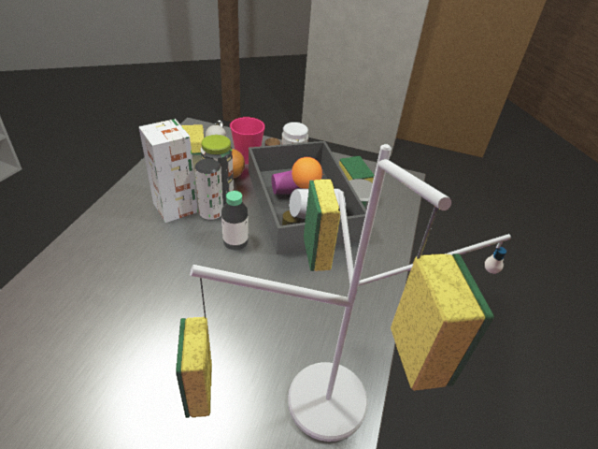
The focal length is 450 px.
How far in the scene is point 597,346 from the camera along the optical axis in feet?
5.79

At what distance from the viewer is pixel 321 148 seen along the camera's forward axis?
3.820 feet

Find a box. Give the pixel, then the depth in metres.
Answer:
(169,168), 0.919 metres

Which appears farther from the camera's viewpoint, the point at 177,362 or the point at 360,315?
the point at 360,315

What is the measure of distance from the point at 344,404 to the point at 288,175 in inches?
21.35

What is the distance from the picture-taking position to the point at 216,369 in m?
0.74

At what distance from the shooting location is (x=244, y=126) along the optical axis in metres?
1.19

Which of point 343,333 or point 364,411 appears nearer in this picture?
point 343,333

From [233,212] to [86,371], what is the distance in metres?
0.37

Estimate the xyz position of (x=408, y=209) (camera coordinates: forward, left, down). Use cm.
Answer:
(109.5, -27.0, -3.8)

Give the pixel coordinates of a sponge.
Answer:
(194,367)

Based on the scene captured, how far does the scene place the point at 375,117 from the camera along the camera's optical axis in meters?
2.57

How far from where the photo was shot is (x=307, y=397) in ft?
2.31

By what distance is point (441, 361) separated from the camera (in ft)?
1.08

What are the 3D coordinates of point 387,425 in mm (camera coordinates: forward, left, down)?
(1478, -293, 664)

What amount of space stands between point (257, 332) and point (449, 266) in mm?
532

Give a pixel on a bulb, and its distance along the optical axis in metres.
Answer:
[495,261], 0.516 metres

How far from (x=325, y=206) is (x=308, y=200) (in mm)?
59

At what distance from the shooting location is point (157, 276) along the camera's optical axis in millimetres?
884
